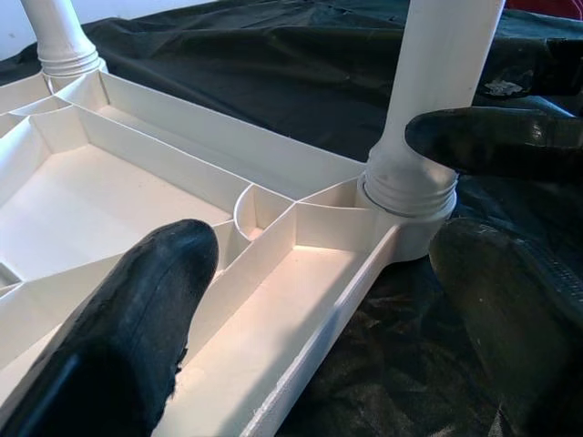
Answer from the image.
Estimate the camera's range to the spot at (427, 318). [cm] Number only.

18.7

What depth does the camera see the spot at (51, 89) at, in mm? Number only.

331

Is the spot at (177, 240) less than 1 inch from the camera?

no

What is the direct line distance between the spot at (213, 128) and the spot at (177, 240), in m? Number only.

0.218

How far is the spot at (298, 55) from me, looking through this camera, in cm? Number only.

41.7

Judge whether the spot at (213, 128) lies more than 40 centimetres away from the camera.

no

